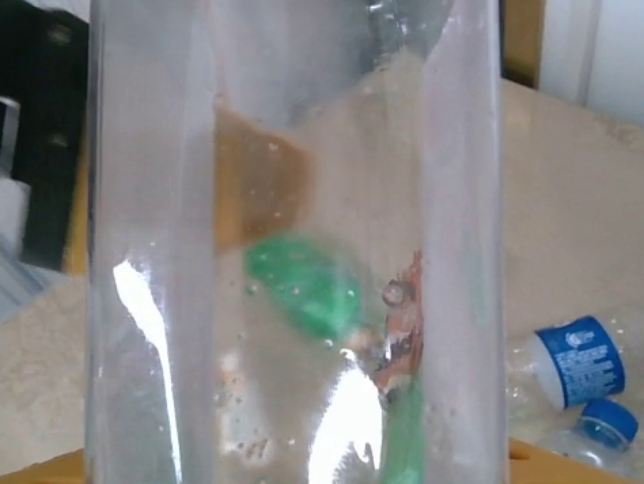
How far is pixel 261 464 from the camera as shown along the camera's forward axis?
0.06 m

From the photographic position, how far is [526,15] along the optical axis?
2.038 ft

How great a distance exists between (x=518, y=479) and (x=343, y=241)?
0.129 ft

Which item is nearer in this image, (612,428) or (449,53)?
(449,53)

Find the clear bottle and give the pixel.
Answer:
(284, 207)

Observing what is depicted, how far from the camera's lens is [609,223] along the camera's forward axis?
49.0 cm

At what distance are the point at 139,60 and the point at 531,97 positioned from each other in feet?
2.13

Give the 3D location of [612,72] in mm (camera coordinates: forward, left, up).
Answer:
(586, -312, 182)

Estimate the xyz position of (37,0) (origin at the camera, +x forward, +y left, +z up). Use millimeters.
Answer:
(522, 280, 237)

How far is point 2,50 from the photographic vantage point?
0.406 feet

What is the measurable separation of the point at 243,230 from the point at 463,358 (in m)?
0.03

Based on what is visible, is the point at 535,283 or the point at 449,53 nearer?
the point at 449,53

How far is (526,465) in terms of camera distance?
72 millimetres

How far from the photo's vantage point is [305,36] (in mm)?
65

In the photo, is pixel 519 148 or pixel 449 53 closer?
pixel 449 53

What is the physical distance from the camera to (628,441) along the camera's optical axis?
0.34 metres

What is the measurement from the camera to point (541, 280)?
466mm
